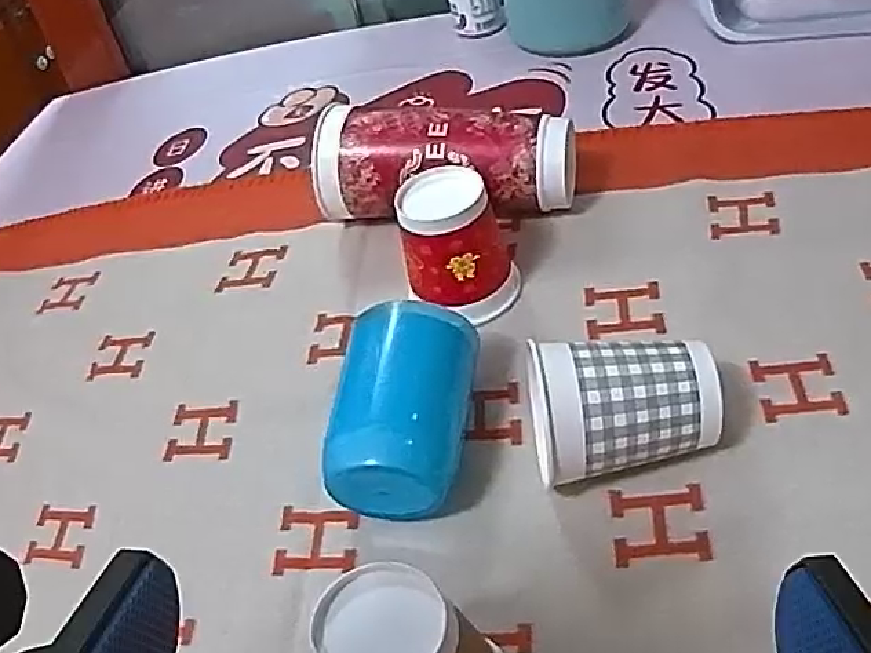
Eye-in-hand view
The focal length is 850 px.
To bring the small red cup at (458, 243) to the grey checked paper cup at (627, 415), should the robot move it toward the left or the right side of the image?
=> right
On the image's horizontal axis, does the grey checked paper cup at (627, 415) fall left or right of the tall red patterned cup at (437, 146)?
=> right
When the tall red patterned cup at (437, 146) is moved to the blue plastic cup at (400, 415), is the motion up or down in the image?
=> down
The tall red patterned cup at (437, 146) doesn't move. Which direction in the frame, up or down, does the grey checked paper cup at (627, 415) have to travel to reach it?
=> up
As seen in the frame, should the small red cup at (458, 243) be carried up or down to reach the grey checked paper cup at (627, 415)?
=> down
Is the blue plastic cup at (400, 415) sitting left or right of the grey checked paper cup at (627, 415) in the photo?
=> left
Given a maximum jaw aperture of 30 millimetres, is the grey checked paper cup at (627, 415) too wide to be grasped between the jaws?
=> yes
